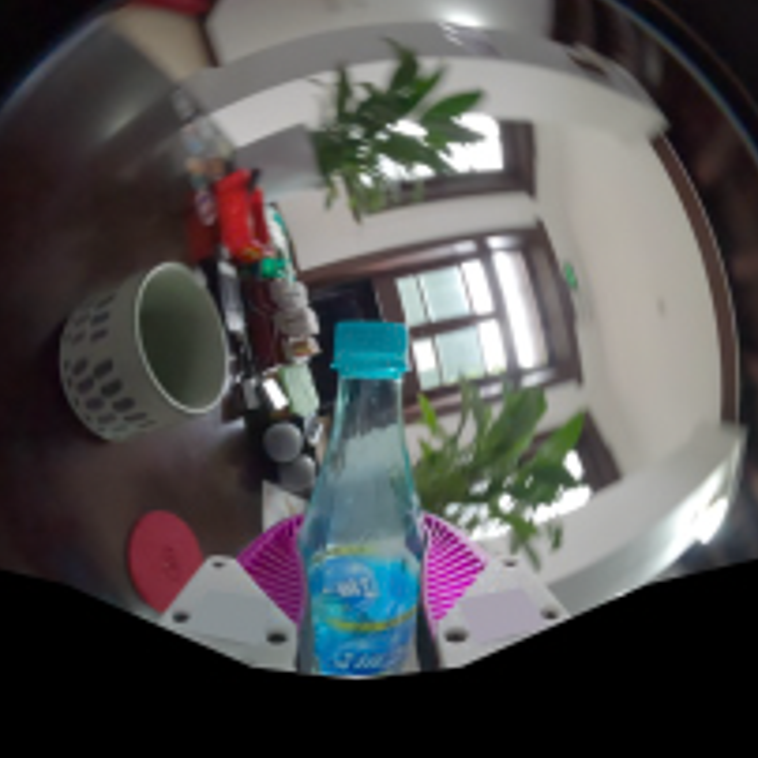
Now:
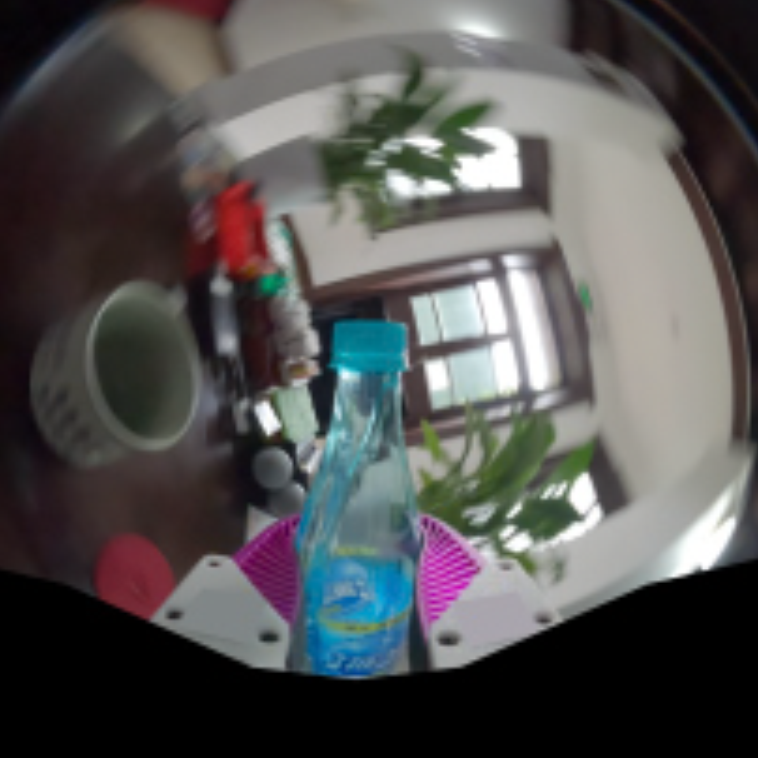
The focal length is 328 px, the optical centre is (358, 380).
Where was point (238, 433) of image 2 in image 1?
[249, 409]
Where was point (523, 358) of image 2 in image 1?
[509, 337]
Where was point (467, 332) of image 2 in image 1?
[453, 312]
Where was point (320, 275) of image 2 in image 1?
[310, 258]
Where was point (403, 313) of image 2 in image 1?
[390, 294]
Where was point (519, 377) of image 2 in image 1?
[506, 355]
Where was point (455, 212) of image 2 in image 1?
[441, 194]
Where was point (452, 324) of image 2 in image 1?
[438, 305]
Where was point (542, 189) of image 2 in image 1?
[526, 172]
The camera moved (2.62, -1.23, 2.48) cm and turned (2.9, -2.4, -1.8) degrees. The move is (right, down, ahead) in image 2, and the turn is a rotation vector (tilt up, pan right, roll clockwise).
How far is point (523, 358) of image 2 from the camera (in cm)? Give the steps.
In image 1: (509, 337)
Lens distortion: too large to triangulate
Estimated depth: about 335.5 cm
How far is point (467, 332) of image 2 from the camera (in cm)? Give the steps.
In image 1: (453, 312)
Lens distortion: small
Without the rotation = (453, 312) rotated by (-2.9, 2.4, 1.8) degrees = (469, 332)
Parallax in x = 469 - 467 = 2 px, too small to triangulate
Estimated depth: about 343.5 cm
